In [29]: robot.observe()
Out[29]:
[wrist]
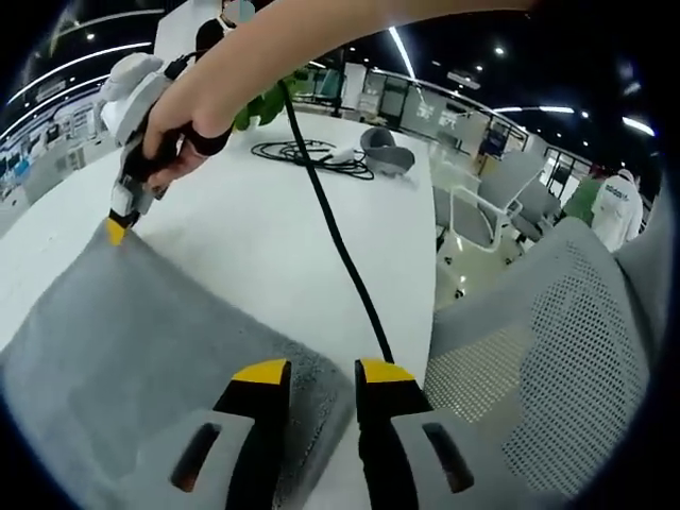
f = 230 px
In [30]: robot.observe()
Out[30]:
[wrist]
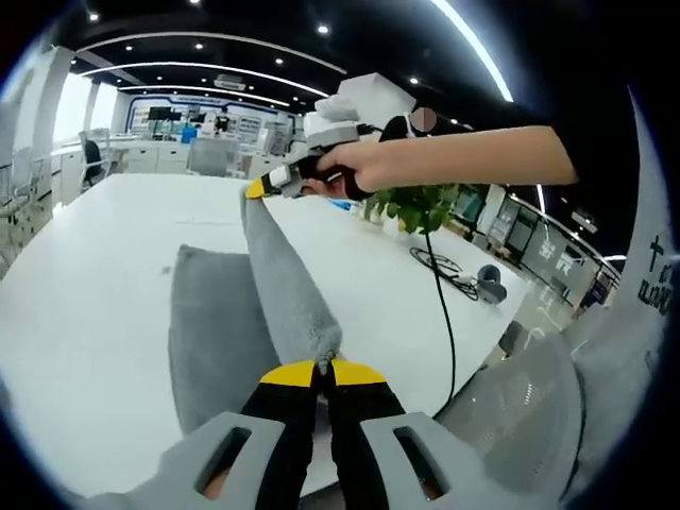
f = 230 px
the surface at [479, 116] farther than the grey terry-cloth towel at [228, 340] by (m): 2.534
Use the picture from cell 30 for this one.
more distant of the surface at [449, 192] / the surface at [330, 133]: surface at [449, 192]
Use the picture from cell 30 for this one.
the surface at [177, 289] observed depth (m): 0.283
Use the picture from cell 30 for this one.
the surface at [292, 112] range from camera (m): 5.436
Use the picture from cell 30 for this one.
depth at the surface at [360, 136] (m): 0.282
